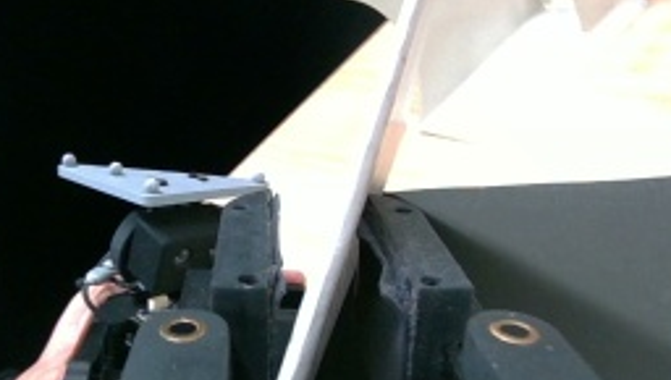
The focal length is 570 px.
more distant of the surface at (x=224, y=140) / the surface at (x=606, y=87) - the surface at (x=224, y=140)
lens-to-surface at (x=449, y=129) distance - 398 mm
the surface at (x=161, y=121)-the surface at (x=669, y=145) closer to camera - the surface at (x=669, y=145)
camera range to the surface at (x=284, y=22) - 1103 mm
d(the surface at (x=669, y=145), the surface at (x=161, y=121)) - 906 mm
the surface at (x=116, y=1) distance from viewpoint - 966 mm
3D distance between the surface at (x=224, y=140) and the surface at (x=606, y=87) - 850 mm
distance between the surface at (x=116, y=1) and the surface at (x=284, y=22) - 314 mm
